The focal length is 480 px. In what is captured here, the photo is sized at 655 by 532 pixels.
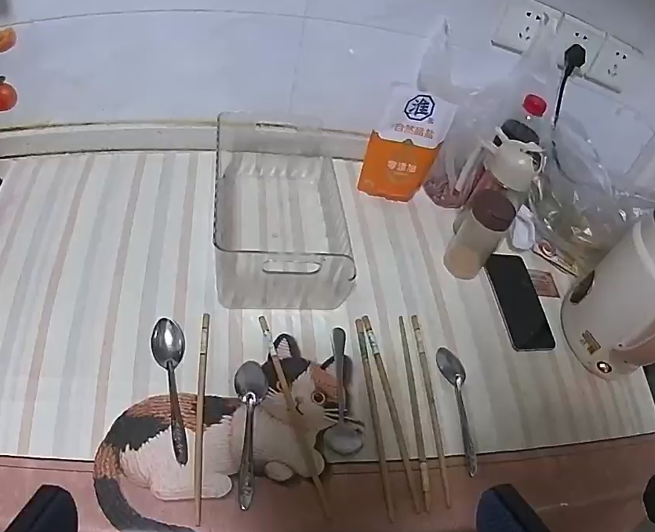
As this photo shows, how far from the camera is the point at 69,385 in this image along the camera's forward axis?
448 mm

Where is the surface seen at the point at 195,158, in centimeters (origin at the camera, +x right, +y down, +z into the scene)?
(-19.7, -16.8, 70.8)

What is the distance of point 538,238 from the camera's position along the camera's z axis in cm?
74.2

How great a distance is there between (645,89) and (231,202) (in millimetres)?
727

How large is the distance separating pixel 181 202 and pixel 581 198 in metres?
0.596

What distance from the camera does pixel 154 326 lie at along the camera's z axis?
515mm

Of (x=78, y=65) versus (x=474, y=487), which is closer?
(x=474, y=487)

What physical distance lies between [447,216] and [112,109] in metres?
0.535

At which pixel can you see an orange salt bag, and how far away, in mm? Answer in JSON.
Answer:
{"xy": [402, 154], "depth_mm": 676}

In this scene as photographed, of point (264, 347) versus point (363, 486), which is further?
point (264, 347)

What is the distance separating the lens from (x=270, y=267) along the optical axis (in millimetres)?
496

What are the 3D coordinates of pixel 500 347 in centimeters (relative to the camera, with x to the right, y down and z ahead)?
(23.0, 10.1, 60.0)

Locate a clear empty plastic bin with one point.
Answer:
(276, 223)

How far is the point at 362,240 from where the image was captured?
2.182 feet

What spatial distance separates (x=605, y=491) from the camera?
498mm

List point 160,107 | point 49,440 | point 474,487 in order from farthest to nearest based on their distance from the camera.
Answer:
point 160,107 → point 474,487 → point 49,440

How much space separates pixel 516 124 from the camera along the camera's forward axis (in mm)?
637

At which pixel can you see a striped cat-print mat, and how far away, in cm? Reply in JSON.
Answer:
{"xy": [53, 301], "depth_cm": 50.7}

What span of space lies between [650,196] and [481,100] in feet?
0.993

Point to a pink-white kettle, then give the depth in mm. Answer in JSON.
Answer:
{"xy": [648, 284], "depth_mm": 496}

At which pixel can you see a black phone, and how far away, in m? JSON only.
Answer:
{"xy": [522, 301], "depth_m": 0.650}

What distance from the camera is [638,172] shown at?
2.315ft
